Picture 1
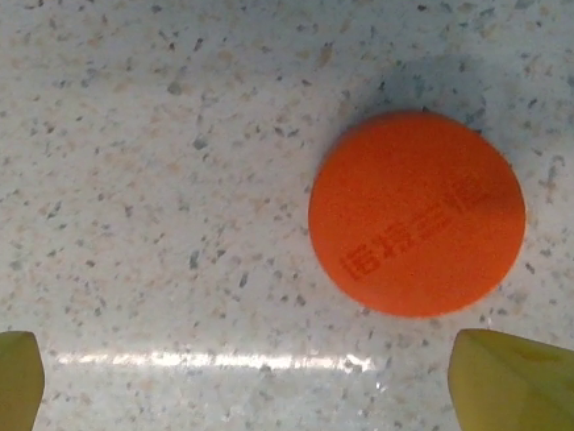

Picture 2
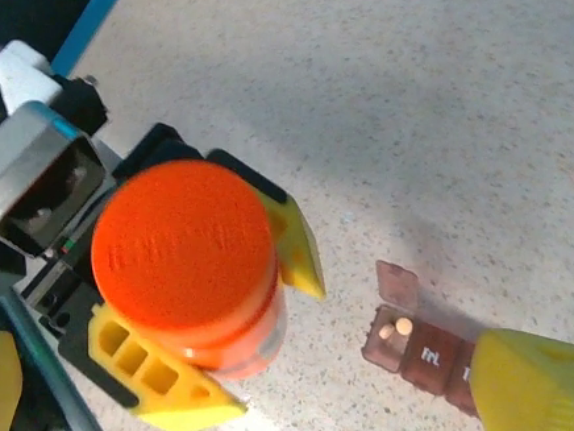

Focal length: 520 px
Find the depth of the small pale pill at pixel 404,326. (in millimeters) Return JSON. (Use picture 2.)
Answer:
{"result_mm": 334}
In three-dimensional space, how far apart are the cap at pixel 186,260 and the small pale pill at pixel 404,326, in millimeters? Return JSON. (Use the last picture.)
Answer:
{"result_mm": 245}
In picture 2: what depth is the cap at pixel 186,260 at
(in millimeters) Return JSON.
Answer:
{"result_mm": 138}
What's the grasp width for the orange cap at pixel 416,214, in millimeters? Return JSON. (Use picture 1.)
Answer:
{"result_mm": 50}
